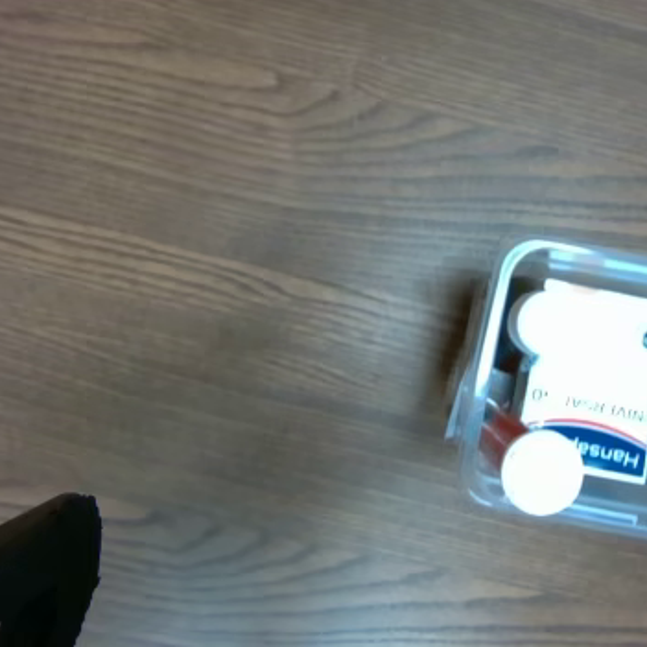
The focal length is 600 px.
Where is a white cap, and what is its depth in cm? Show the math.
Pixel: (542, 470)
Edge pixels: (542, 430), (542, 515)
Apparent size = 515 - 430 = 85 px
Physical size ≈ 3.5 cm
Distance = focal length × physical size / apparent size = 600 × 3.5 / 85 = 24.7 cm
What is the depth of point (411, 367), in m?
0.38
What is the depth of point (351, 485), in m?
0.38
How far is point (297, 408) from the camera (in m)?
0.38
